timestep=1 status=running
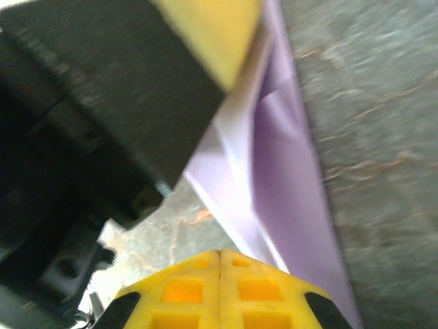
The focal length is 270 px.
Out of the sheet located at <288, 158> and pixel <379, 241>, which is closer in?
pixel <379, 241>
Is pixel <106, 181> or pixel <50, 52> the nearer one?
pixel <50, 52>
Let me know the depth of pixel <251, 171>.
approx. 10.1 cm
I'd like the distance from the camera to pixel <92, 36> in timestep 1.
approx. 6.3 cm
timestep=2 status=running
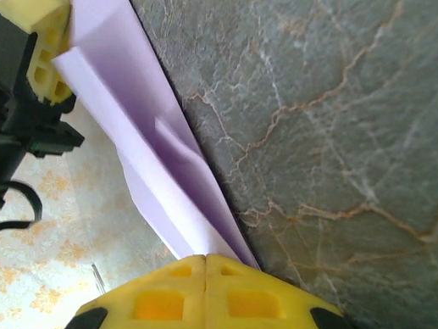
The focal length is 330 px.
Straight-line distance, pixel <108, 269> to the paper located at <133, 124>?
approx. 33.8 cm
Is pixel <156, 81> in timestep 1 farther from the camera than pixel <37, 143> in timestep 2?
nope
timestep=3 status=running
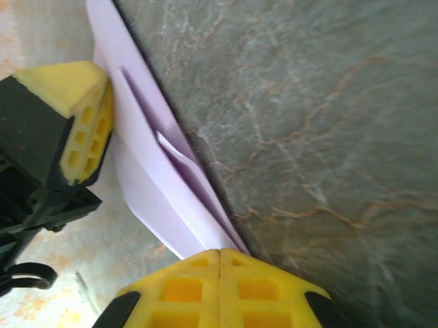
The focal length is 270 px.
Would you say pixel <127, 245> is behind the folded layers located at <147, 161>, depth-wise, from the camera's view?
yep
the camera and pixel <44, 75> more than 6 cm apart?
yep
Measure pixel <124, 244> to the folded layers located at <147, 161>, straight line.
approx. 11.2 cm
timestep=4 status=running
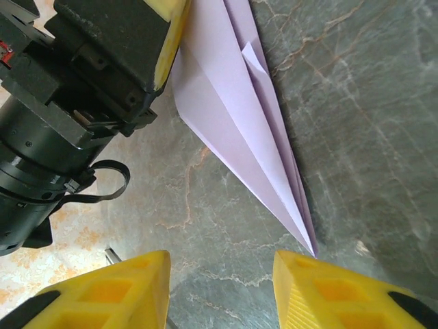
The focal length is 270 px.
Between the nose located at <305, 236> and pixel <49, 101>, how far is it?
approx. 12.5 cm
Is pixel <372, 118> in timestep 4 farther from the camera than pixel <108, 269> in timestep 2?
nope
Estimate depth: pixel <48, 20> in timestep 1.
approx. 6.1 cm
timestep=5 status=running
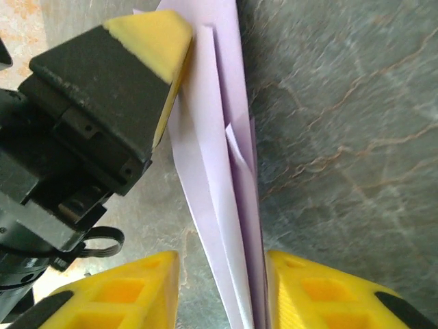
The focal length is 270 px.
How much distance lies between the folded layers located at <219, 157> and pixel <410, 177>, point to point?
approx. 7.2 cm
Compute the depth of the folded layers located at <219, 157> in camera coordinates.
approx. 12.2 cm
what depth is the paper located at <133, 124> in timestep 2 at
approx. 12.2 cm
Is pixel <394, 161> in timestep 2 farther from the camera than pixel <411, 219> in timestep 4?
nope
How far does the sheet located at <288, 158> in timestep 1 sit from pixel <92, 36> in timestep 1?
approx. 6.4 cm
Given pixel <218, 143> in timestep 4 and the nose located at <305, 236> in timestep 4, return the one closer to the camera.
the nose located at <305, 236> in timestep 4
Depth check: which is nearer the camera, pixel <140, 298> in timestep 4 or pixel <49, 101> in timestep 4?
pixel <140, 298> in timestep 4
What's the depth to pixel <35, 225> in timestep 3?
approx. 13.4 cm
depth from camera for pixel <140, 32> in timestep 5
approx. 11.3 cm
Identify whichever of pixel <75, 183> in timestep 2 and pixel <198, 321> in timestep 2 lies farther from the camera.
pixel <75, 183> in timestep 2
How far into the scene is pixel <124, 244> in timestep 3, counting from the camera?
approx. 21.3 cm
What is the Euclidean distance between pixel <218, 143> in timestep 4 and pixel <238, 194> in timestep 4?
approx. 3.2 cm
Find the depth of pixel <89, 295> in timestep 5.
approx. 6.5 cm
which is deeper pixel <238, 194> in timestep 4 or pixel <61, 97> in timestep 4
pixel <238, 194> in timestep 4
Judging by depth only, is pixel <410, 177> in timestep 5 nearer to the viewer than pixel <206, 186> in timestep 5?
yep
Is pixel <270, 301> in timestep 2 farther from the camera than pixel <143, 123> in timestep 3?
nope
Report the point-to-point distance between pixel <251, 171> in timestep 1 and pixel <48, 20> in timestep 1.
approx. 7.4 cm
